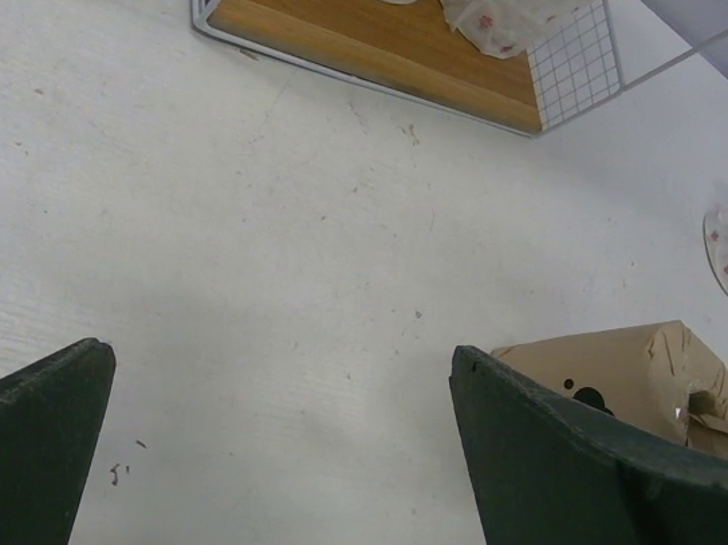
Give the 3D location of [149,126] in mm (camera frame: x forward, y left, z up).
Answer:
(283, 108, 73)

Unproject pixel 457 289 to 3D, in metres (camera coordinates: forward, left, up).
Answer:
(0.395, -0.061, -0.012)

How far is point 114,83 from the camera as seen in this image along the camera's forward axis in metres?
0.276

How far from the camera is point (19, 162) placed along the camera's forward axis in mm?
238

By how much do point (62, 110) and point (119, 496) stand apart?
0.576 feet

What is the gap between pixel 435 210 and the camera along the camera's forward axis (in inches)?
15.83

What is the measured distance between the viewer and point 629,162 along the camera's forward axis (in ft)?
1.972

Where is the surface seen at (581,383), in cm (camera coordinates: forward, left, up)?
(31.4, -11.2, -5.8)

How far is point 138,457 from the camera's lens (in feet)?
0.784

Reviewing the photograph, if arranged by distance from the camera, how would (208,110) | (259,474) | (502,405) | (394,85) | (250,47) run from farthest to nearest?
(394,85) → (250,47) → (208,110) → (259,474) → (502,405)

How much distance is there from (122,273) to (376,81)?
0.717ft

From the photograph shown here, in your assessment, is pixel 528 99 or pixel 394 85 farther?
pixel 528 99

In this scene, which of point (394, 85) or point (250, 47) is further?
point (394, 85)

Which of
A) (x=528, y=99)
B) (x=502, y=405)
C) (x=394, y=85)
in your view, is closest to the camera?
(x=502, y=405)

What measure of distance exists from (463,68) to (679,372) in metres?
0.255

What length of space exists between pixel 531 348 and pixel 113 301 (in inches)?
9.57

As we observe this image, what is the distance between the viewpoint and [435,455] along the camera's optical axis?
13.60 inches

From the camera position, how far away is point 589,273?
1.647 feet

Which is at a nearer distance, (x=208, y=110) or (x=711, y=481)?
(x=711, y=481)

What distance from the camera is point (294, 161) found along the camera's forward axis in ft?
1.100

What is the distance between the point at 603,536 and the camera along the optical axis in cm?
7.7

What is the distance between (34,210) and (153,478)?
0.128 m

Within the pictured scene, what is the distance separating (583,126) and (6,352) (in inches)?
20.31
